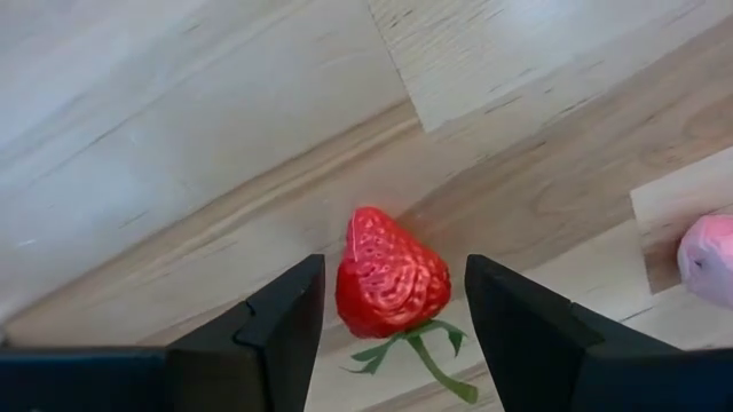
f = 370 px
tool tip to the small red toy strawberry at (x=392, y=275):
17 millimeters
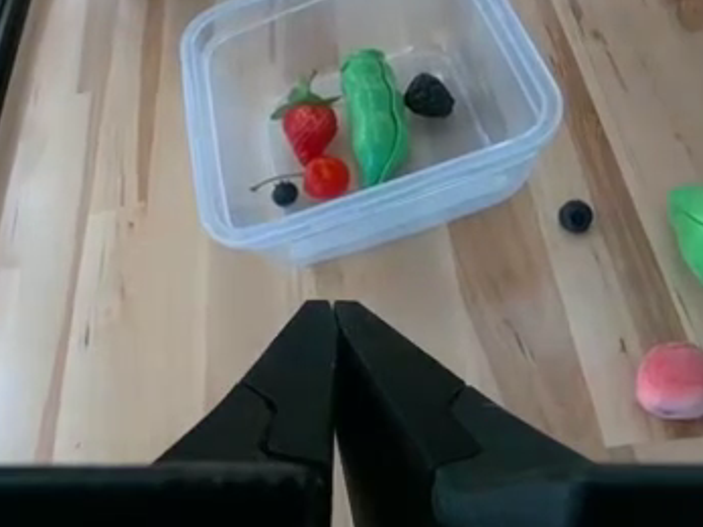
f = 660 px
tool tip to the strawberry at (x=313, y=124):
267 millimeters
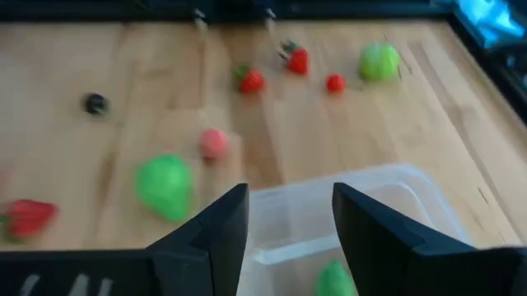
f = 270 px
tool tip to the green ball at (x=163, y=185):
156 millimeters
